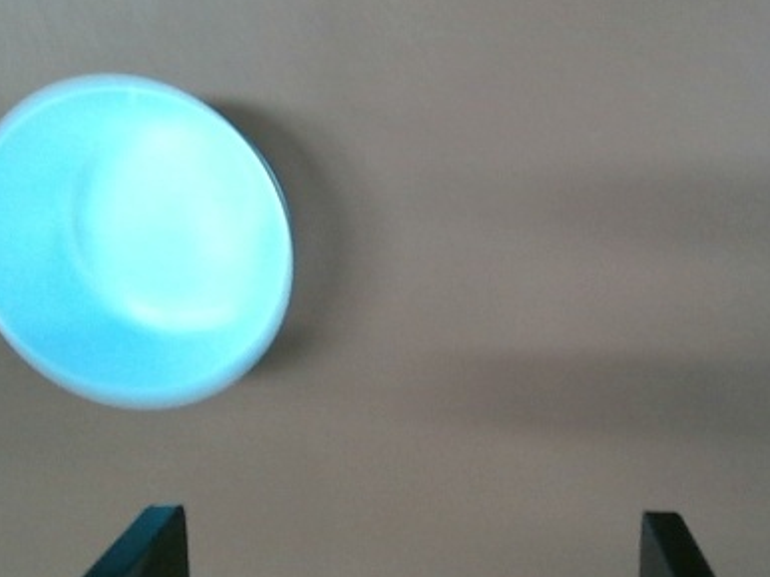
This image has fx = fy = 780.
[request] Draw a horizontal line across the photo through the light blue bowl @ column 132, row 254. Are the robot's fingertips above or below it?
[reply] below
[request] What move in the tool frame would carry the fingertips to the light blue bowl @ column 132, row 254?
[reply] left 129 mm; up 38 mm; forward 163 mm
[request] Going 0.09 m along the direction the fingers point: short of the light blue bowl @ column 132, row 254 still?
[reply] yes
